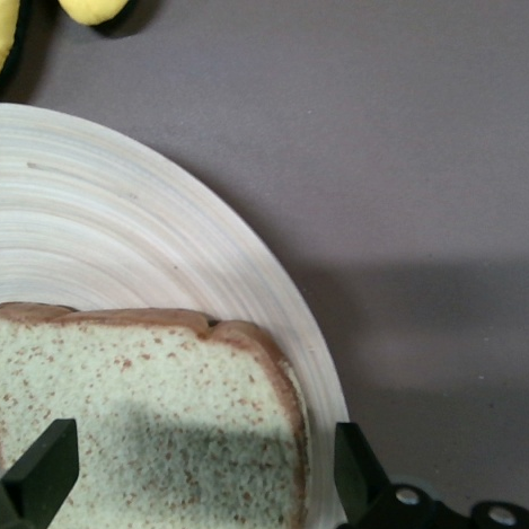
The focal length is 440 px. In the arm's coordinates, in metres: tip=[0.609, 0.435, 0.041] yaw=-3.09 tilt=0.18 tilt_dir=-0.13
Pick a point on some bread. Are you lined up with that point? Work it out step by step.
Bread: at (186, 405)
Where the gripper would land: (209, 431)
Error right in the picture ≈ -0.008 m
Error up in the picture ≈ 0.010 m
Picture right, in the arm's axes = (cos(yaw), sin(yaw)) = (cos(-3.09), sin(-3.09)) = (-0.999, -0.052)
Picture up, in the arm's axes = (-sin(yaw), cos(yaw)) = (0.052, -0.999)
Move = error right * picture right + error up * picture up = -0.008 * (-0.999, -0.052) + 0.010 * (0.052, -0.999) = (0.009, -0.010) m
Target = tip + move = (0.609, 0.435) + (0.009, -0.010) = (0.618, 0.425) m
Distance to move = sqrt(0.009^2 + (-0.010)^2) = 0.013 m
Lined up (within 0.02 m)? 0.013 < 0.02, so yes
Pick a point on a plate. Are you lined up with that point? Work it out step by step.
Plate: at (6, 202)
Where the gripper would land: (209, 431)
Error right in the picture ≈ -0.092 m
Error up in the picture ≈ 0.089 m
Picture right, in the arm's axes = (cos(yaw), sin(yaw)) = (cos(-3.09), sin(-3.09)) = (-0.999, -0.052)
Picture up, in the arm's axes = (-sin(yaw), cos(yaw)) = (0.052, -0.999)
Move = error right * picture right + error up * picture up = -0.092 * (-0.999, -0.052) + 0.089 * (0.052, -0.999) = (0.097, -0.084) m
Target = tip + move = (0.609, 0.435) + (0.097, -0.084) = (0.706, 0.351) m
Distance to move = sqrt(0.097^2 + (-0.084)^2) = 0.128 m
Lined up (within 0.02 m)? 0.128 >= 0.02, so no
